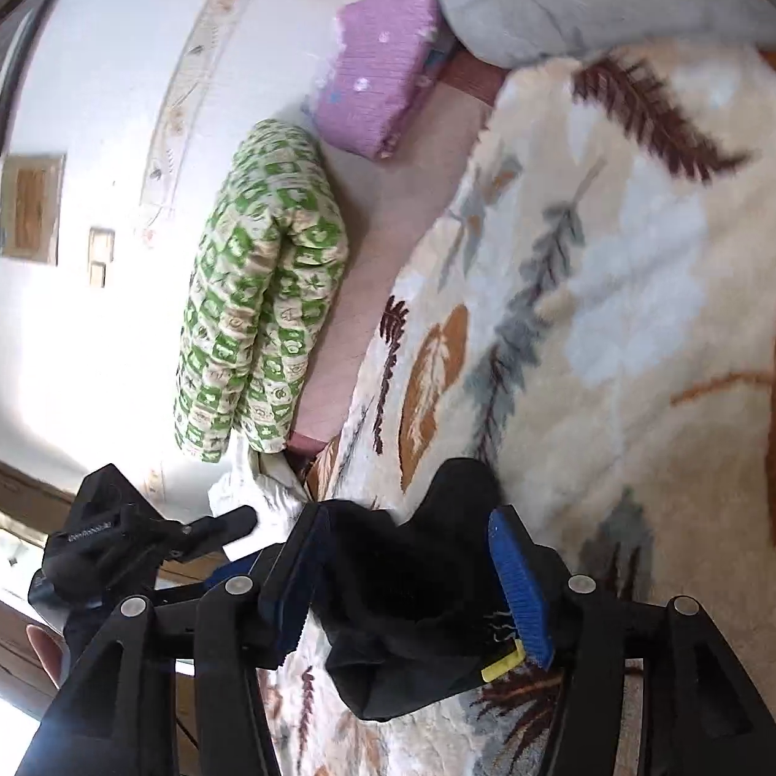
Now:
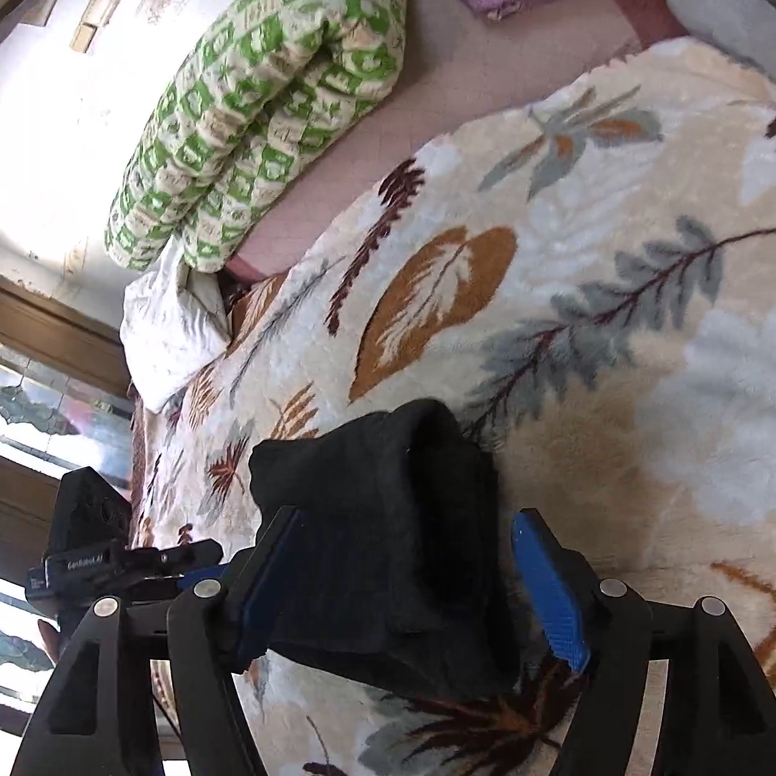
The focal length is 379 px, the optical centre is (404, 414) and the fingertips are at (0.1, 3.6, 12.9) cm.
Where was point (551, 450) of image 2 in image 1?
[529, 424]
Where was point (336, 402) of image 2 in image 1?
[394, 498]
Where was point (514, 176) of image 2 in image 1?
[454, 266]
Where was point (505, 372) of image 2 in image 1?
[487, 398]
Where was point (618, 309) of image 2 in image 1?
[531, 301]
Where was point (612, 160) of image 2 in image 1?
[501, 209]
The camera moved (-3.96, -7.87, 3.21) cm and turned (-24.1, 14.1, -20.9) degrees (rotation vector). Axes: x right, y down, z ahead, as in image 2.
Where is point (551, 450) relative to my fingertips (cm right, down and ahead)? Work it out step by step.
Match in image 1: (529, 424)
Lens distortion: small
Without the rotation = (529, 424) rotated by (24.1, -14.1, 20.9) degrees = (454, 292)
Parallax in y = 292 - 450 = -158 px
Pixels from centre = 292 - 414 = -122 px
Depth = (focal length · move down - pixels from centre · move ahead) / parallax = (379 · (-7.87) - (-122) · 3.21) / (-158) = (-2982.73 - (-391.62)) / (-158) = -2591.11 / (-158) = 16.4 cm
Right of the camera ≈ 6.7 cm
Down from the camera ≈ 1.7 cm
Offset = (right, down, depth) - fingertips = (6.7, 1.7, 16.4) - (0.1, 3.6, 12.9) = (6.6, -1.9, 3.5) cm
Would closing now pinch that exact spot? no
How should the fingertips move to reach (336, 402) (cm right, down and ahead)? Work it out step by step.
Match in image 1: (394, 498)
Lens distortion: small
Without the rotation = (394, 498) rotated by (24.1, -14.1, 20.9) degrees = (298, 312)
Parallax in y = 312 - 402 = -90 px
Pixels from centre = 312 - 414 = -102 px
Depth = (focal length · move down - pixels from centre · move ahead) / parallax = (379 · (-7.87) - (-102) · 3.21) / (-90) = (-2982.73 - (-327.42)) / (-90) = -2655.31 / (-90) = 29.5 cm
Right of the camera = (x - centre x) · depth / focal length = (336 - 404) · 29.5 / 379 = -5.3 cm
Down from the camera = (y - centre y) · depth / focal length = (402 - 414) · 29.5 / 379 = -0.9 cm
Offset = (right, down, depth) - fingertips = (-5.3, -0.9, 29.5) - (0.1, 3.6, 12.9) = (-5.4, -4.5, 16.6) cm
Would closing now pinch that exact spot? no
